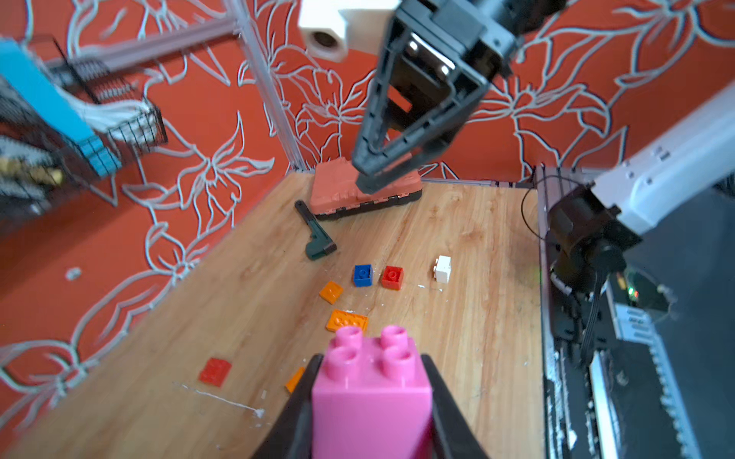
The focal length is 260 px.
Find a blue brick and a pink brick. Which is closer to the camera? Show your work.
Blue brick: pixel (363, 270), depth ≈ 48.7 cm
Pink brick: pixel (371, 391), depth ≈ 7.0 cm
Compare the depths: 7.0 < 48.7
Closer to the camera: pink brick
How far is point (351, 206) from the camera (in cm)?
61.5
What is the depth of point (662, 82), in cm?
46.3
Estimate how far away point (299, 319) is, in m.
0.458
